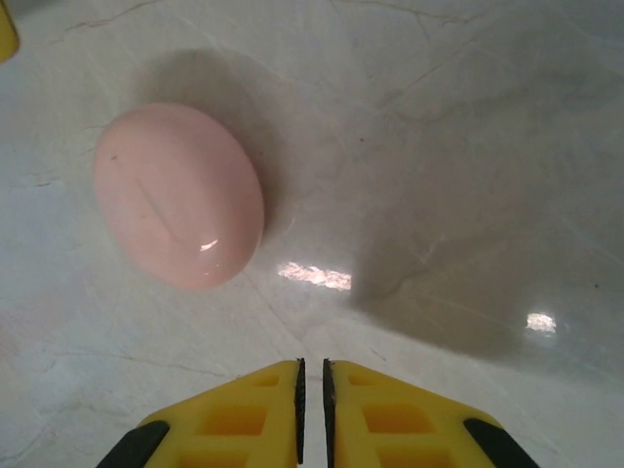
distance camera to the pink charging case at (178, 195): 8.6cm
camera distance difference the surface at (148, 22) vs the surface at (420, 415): 2.9cm
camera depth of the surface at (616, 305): 7.5cm
